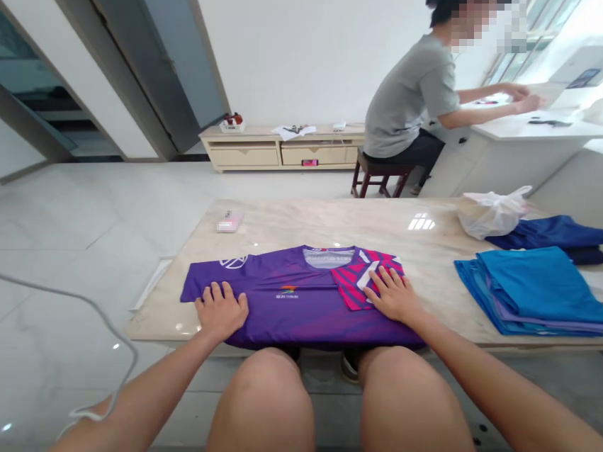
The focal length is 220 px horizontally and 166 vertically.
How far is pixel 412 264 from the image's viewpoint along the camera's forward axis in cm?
62.3

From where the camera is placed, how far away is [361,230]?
773 mm

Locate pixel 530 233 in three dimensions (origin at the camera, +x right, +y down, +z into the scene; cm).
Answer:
(69.2, 3.1, 64.4)

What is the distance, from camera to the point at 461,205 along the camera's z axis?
2.337ft

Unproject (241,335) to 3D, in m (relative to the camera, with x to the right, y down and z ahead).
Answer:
(-0.132, 0.323, 0.474)

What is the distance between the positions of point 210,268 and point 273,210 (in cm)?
37.9

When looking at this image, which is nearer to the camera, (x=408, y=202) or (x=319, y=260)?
(x=319, y=260)

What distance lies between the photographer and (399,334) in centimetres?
46.0

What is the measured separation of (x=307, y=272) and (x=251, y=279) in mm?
155

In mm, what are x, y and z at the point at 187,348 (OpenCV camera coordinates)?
(-175, 249, 326)

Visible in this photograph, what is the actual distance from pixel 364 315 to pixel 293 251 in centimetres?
30.3

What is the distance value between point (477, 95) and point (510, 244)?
915 mm

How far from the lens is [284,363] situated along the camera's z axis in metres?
0.294

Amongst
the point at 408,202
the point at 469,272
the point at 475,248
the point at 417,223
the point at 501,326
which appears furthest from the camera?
the point at 408,202

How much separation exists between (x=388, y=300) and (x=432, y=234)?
406mm

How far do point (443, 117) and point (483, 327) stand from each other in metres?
1.030

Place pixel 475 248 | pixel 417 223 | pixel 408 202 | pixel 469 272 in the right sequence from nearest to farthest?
1. pixel 469 272
2. pixel 475 248
3. pixel 417 223
4. pixel 408 202

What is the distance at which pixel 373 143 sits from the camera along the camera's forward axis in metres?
1.222

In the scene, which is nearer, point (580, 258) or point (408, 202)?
point (580, 258)

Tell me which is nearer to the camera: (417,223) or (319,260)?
(319,260)

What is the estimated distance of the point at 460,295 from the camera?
1.743 feet

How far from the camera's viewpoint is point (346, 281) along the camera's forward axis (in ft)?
1.885

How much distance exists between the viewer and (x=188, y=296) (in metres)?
0.563
